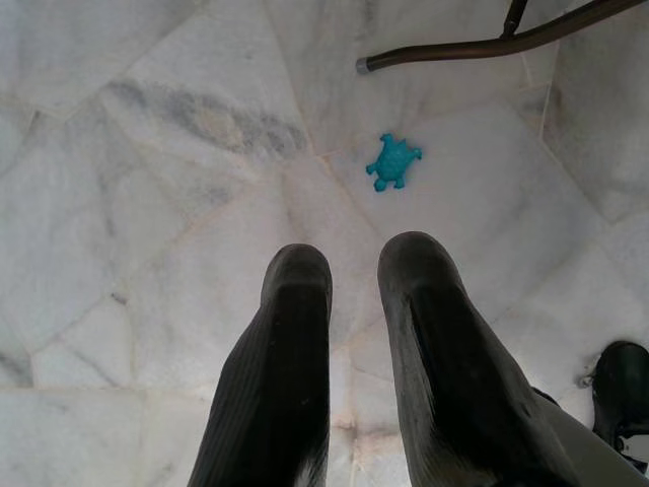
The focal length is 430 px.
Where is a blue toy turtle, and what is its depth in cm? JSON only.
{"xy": [392, 160], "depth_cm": 68.5}
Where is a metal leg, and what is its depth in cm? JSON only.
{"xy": [488, 46], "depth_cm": 53.8}
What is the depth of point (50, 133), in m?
0.822
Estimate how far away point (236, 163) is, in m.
0.740
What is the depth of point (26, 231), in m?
0.816
